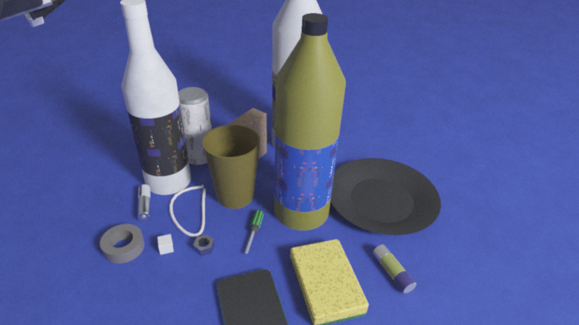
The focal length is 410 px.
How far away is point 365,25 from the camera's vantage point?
1304 millimetres

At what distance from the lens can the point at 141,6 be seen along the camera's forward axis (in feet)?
1.700

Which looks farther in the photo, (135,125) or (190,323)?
(135,125)

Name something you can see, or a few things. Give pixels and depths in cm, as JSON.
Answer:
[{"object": "block", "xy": [165, 244], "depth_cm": 58.0}, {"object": "battery", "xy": [143, 202], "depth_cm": 64.2}, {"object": "cup", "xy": [233, 170], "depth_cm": 59.9}, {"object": "plate", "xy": [385, 196], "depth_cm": 69.1}]

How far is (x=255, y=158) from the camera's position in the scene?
2.011ft

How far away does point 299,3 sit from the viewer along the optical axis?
0.621 metres

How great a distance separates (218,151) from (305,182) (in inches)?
6.54

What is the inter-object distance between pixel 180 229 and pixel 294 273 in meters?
0.186

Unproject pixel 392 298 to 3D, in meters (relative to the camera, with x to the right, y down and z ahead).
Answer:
(0.136, 0.179, 0.546)

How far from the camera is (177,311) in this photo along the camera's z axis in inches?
20.51

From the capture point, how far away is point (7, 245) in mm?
593

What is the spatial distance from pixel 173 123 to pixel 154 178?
0.106 meters

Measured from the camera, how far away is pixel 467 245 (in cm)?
62.1

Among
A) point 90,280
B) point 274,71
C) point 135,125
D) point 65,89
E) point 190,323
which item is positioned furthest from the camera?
point 65,89

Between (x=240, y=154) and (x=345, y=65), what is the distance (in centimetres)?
52.2

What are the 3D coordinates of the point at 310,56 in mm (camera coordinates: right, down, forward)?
(24, -123, 477)

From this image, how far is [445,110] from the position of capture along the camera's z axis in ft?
3.017

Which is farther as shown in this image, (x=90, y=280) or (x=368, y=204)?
(x=368, y=204)
